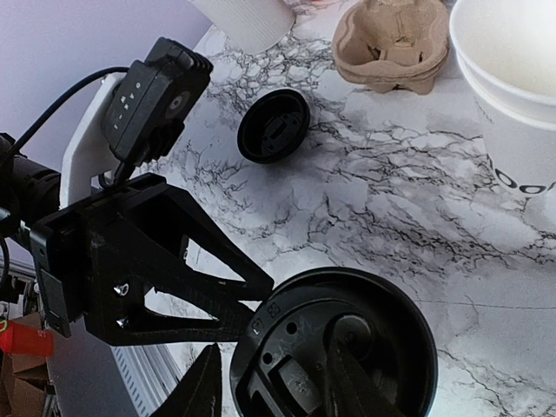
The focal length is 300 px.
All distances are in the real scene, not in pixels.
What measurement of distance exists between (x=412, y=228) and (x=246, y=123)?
0.218 m

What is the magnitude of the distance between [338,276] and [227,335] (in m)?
0.057

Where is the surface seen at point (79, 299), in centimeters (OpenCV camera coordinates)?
(-9.1, 4.4, 11.8)

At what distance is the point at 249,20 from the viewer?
0.370m

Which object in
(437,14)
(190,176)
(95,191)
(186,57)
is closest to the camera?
(186,57)

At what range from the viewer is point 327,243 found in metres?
0.249

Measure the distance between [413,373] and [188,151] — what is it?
426 millimetres

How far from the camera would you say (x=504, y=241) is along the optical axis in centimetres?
16.2

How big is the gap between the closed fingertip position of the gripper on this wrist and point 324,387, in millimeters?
23

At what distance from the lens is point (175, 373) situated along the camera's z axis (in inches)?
11.91

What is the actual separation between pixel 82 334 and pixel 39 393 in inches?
14.77

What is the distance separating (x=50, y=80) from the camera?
48.8cm

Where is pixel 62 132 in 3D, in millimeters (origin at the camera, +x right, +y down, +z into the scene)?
(-477, -168, 557)

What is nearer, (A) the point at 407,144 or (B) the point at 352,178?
(A) the point at 407,144

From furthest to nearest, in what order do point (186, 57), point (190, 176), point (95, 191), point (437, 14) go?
point (190, 176) → point (437, 14) → point (95, 191) → point (186, 57)

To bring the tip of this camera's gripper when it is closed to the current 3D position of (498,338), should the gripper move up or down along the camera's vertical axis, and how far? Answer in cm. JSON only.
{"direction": "down", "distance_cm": 3.5}

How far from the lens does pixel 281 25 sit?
39.1cm

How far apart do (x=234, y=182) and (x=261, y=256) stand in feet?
0.341

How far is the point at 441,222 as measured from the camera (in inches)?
7.71

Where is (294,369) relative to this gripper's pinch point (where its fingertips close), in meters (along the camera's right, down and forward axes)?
(0.008, 0.011, 0.011)

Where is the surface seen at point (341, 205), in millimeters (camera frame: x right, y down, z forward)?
(61, -1, 254)

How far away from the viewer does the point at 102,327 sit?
12.1 centimetres

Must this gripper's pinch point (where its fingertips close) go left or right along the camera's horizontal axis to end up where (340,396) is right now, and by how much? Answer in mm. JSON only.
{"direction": "right", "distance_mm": 18}

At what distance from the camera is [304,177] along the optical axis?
28.9 centimetres

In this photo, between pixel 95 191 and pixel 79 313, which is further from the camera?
pixel 95 191

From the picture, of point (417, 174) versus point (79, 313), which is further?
point (417, 174)

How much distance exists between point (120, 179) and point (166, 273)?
0.057m
